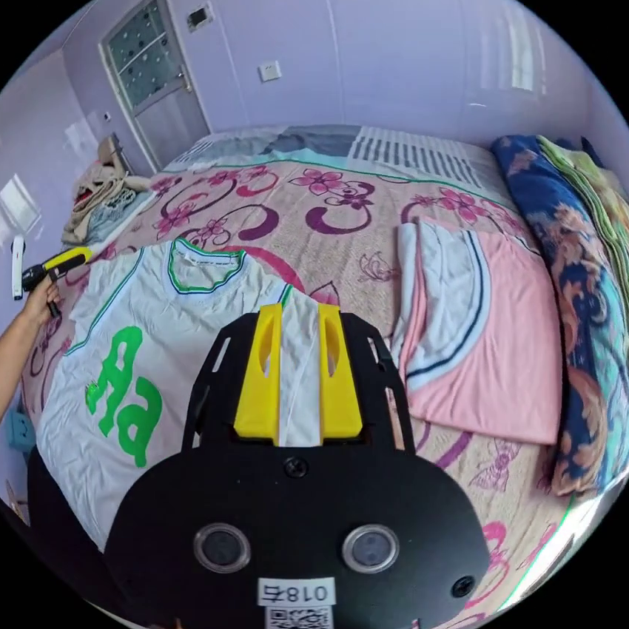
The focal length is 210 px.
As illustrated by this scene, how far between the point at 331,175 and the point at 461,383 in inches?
21.52

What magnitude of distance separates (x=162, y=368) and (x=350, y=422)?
1.028 ft

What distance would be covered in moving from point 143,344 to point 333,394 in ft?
1.178

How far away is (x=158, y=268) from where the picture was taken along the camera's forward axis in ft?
1.169

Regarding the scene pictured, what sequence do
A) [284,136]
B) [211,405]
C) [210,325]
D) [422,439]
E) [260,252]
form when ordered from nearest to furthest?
[211,405] < [422,439] < [210,325] < [260,252] < [284,136]

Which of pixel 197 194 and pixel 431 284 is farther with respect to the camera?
pixel 197 194

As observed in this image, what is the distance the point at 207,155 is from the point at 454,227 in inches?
41.19

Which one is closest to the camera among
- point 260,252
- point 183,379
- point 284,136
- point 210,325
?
point 183,379

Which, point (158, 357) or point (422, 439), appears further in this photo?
point (158, 357)

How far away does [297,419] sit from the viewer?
221 mm

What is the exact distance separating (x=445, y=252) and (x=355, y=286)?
16.9 cm

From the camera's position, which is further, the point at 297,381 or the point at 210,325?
the point at 210,325

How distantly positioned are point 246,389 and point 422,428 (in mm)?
231

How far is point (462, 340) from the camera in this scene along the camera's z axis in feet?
0.767

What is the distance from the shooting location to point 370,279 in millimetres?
306

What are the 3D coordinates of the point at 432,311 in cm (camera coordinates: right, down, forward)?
(15.5, -0.3, 25.0)

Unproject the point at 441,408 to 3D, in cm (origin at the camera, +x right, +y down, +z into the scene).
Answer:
(14.8, 10.8, 20.3)

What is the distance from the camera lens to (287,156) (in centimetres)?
57.0

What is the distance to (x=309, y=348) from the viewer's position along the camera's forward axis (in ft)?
0.845

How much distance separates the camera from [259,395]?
0.069 m

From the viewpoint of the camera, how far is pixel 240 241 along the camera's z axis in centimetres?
36.9

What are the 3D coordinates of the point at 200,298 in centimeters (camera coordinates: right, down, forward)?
(-18.6, -2.5, 30.8)

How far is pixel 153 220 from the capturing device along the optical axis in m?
0.470
